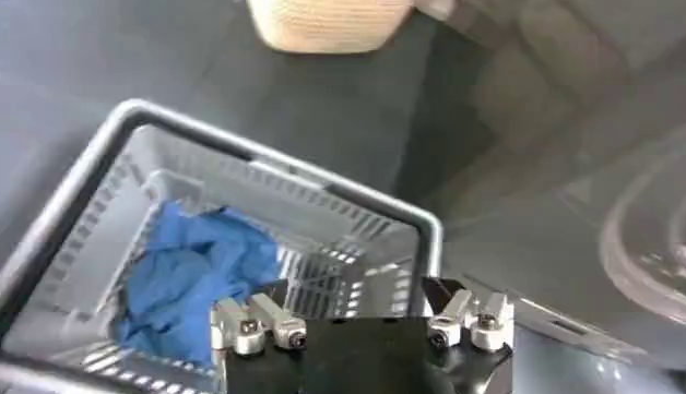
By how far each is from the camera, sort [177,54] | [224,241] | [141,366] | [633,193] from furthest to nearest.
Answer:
[177,54]
[224,241]
[141,366]
[633,193]

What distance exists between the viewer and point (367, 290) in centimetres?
60.4

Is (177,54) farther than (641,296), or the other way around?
(177,54)

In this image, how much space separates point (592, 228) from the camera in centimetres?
40.0

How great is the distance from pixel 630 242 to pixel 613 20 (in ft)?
0.76

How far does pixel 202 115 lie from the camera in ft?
2.53

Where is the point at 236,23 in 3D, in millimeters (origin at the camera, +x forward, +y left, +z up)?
(891, 262, 427)

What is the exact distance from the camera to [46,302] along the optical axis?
0.39 meters

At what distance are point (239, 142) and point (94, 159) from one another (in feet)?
0.54

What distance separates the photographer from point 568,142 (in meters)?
0.36

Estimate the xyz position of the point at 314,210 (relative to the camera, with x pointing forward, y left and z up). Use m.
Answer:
(0.553, 0.044, -0.020)

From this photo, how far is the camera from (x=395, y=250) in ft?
1.82

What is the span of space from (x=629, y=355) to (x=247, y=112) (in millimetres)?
936

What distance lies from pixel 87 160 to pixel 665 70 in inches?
21.70

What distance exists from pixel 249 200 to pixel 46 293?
0.904 feet

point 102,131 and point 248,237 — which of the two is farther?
point 248,237

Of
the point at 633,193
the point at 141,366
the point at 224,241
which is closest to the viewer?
the point at 633,193

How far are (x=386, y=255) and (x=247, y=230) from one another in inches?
9.81

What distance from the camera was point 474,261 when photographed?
0.60 metres

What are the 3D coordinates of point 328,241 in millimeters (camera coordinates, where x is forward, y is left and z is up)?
(631, 26, -79)

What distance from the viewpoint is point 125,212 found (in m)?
0.51

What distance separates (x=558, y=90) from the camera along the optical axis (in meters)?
0.41

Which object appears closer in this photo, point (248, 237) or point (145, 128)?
point (145, 128)
